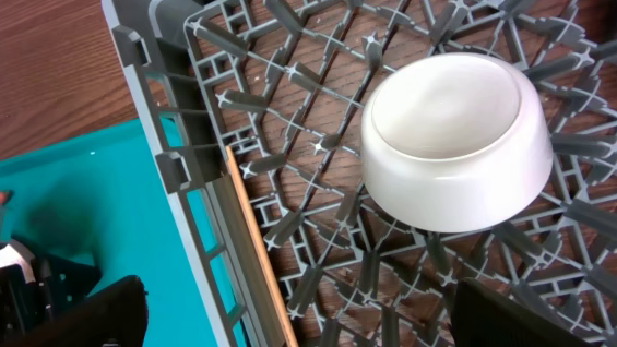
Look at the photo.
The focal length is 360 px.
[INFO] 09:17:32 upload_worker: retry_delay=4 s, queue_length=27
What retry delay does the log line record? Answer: The log line records a retry delay of 4 s.
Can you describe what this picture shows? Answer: A white bowl-like dish sits in a grey pronged rack, beside a bright teal area on a brown wood-look surface, with dark blurry shapes along the bottom edge.
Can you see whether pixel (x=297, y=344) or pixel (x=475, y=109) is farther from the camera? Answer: Pixel (x=297, y=344).
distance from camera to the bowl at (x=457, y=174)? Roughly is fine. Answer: About 0.19 m.
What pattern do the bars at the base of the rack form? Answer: The bars cross one another to form an open grid.
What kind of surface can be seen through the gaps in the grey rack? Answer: A brown surface with a wood-like look is visible beneath the rack.
